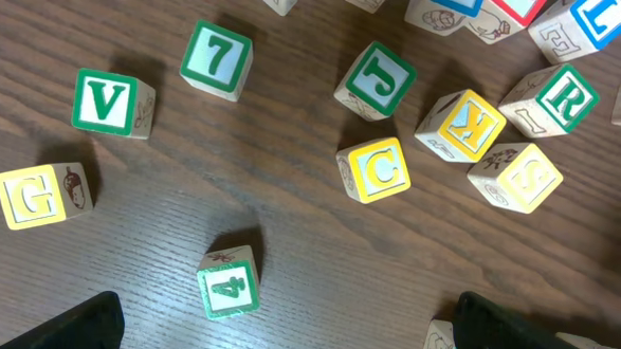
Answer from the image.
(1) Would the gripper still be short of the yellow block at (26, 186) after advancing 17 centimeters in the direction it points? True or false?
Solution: false
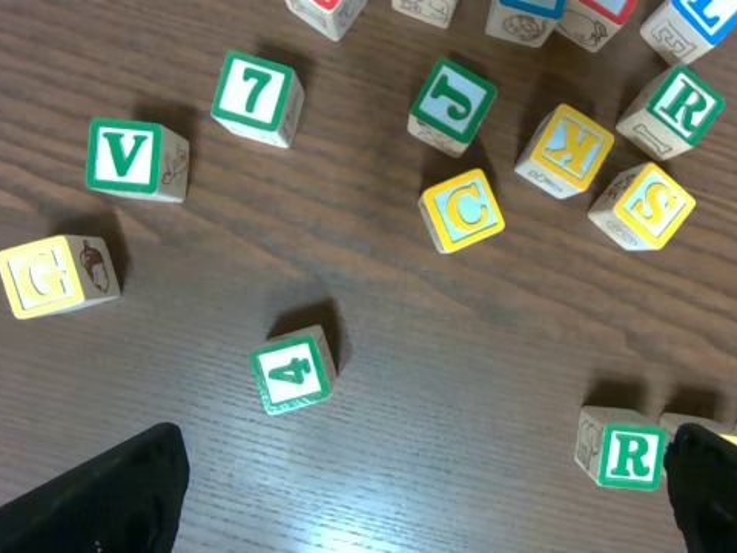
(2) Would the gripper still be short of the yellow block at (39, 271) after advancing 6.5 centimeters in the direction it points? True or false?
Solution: true
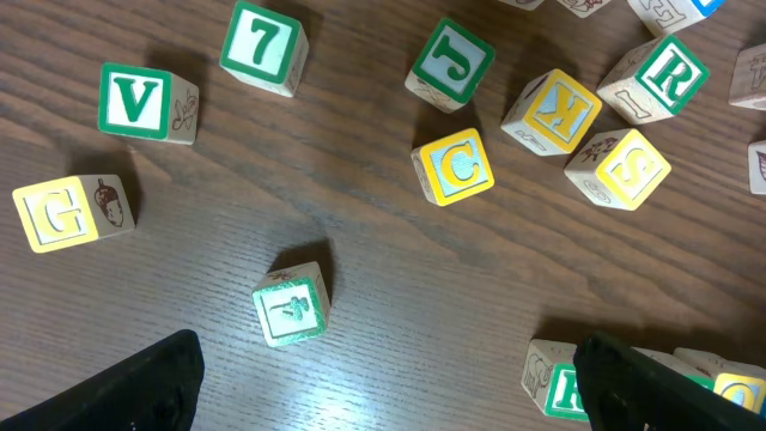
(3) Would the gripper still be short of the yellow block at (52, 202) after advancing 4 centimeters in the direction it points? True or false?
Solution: true
